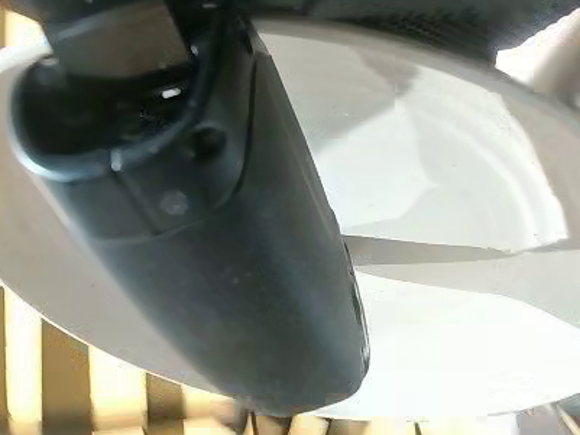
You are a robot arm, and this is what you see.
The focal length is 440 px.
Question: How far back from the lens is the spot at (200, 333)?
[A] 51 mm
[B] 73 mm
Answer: [B] 73 mm

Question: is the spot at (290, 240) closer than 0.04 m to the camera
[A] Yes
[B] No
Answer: [B] No

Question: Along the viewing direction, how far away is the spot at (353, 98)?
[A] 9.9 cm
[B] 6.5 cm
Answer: [A] 9.9 cm

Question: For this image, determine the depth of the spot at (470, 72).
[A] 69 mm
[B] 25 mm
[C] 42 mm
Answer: [A] 69 mm

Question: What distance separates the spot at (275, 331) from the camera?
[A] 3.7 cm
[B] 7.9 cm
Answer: [B] 7.9 cm

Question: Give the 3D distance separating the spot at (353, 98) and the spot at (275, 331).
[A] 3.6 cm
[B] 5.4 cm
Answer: [B] 5.4 cm

